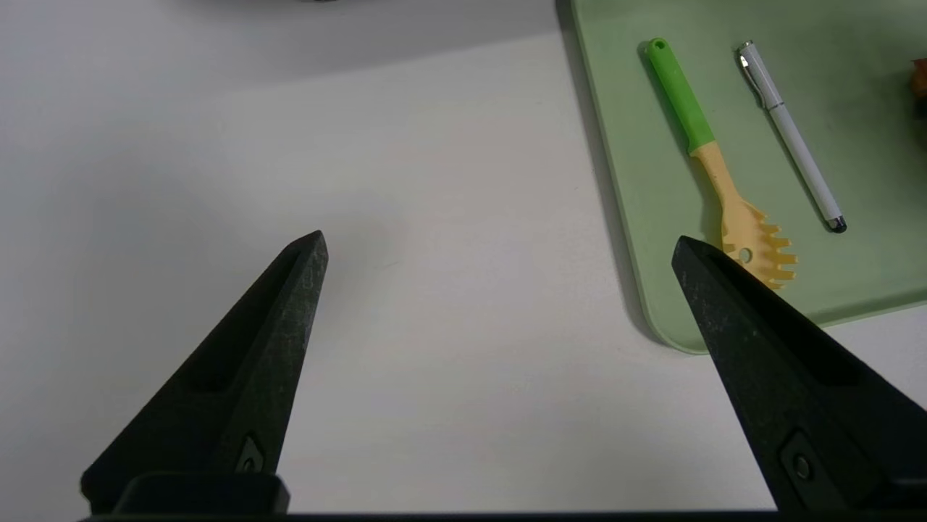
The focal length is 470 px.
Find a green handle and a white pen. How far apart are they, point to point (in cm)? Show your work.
Green handle: at (684, 101), depth ≈ 29.4 cm
White pen: at (789, 137), depth ≈ 30.1 cm
Gap in the image plane ≈ 7.5 cm
Depth gap = 30.1 − 29.4 = 0.7 cm
Total distance = √(gap in the image plane² + depth gap²) = √(7.5² + 0.7²) = 7.5 cm
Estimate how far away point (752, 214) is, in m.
0.292
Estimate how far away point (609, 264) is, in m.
0.297
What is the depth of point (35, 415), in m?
0.275
